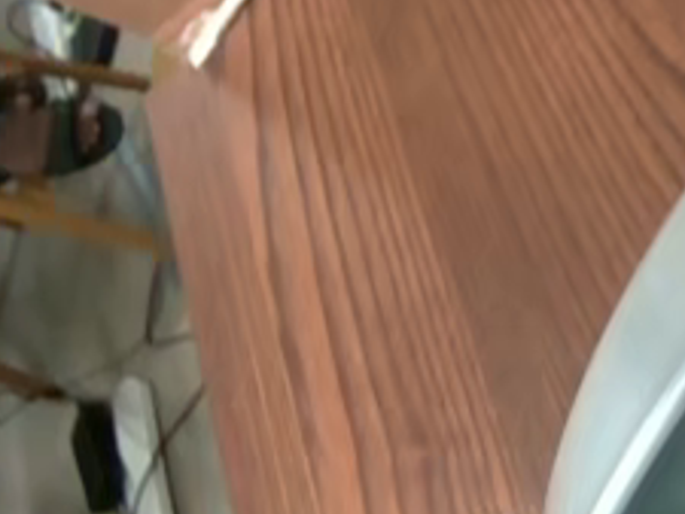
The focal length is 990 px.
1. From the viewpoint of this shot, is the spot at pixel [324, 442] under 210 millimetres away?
No.
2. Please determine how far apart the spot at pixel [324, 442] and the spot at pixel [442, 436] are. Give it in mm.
63 millimetres.
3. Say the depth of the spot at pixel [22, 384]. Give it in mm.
2236 millimetres.
